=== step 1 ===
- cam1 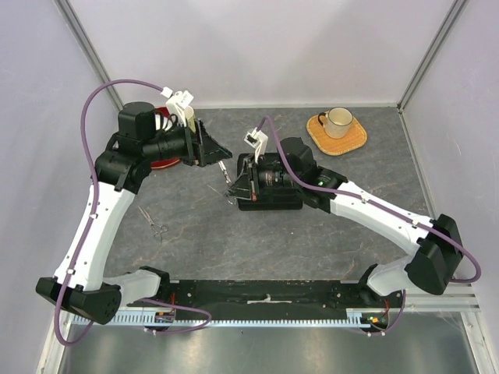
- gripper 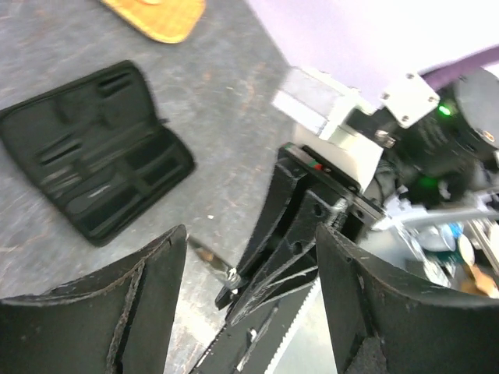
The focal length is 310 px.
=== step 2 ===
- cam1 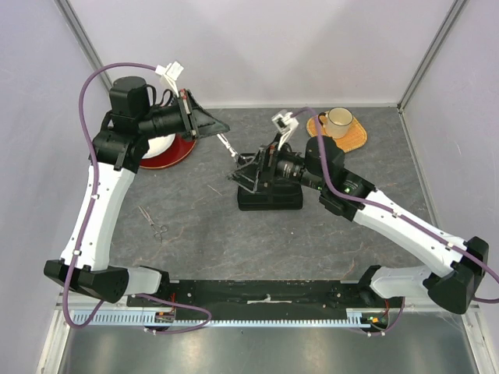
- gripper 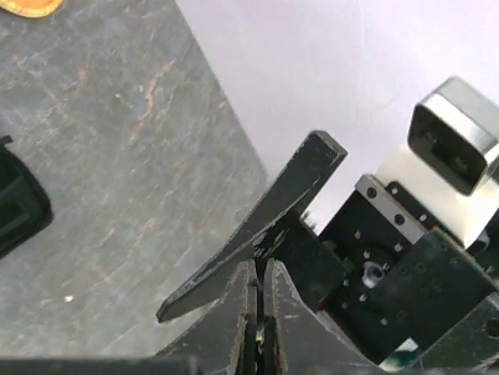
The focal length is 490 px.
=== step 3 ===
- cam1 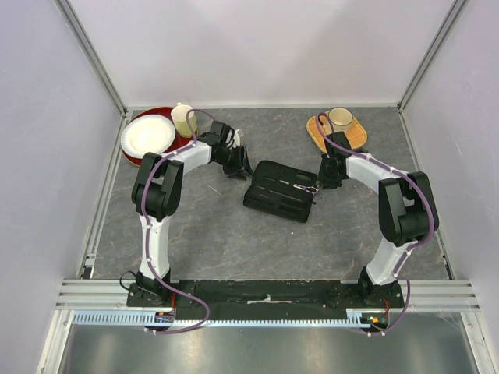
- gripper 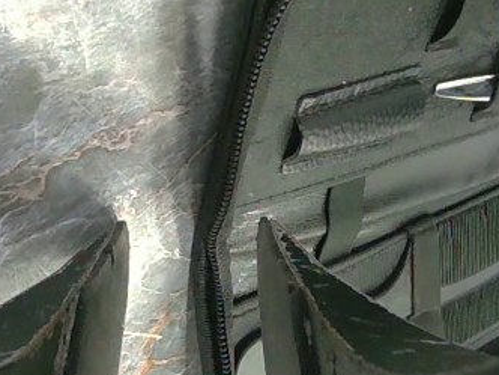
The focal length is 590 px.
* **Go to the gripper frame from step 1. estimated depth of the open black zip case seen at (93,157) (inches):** 17.6
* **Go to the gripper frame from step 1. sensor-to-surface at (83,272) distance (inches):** 16.2
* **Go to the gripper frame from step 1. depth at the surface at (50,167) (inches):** 15.9
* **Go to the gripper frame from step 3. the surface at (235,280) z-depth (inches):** 7.0
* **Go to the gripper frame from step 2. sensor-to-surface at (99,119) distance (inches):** 25.7
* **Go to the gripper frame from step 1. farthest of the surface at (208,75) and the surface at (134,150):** surface at (208,75)
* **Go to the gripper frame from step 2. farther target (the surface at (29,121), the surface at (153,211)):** surface at (153,211)
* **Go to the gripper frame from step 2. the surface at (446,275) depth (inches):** 8.9
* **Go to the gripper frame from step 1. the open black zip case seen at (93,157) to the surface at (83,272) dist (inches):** 6.5
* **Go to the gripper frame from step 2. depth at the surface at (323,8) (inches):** 30.9
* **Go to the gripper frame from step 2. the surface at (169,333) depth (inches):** 25.7
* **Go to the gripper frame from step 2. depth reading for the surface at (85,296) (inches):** 22.5
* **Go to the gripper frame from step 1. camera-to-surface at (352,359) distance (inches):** 3.6
